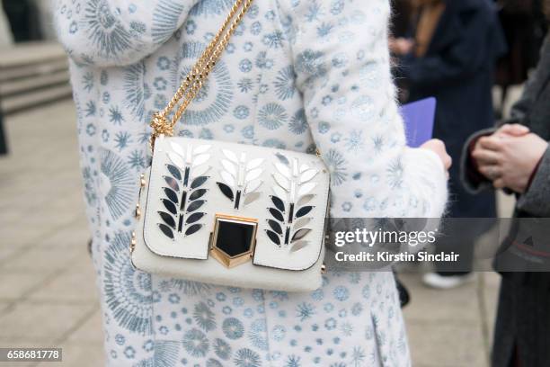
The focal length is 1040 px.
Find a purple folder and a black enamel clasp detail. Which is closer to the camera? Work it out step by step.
Purple folder: at (419, 120), depth ≈ 148.1 cm
Black enamel clasp detail: at (233, 239), depth ≈ 126.4 cm
Comparison: 126.4 < 148.1
Closer: black enamel clasp detail
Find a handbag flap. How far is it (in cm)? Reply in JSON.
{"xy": [236, 200], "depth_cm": 125.7}
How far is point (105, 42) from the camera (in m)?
1.27
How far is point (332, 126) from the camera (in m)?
1.23
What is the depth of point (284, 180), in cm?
126.2
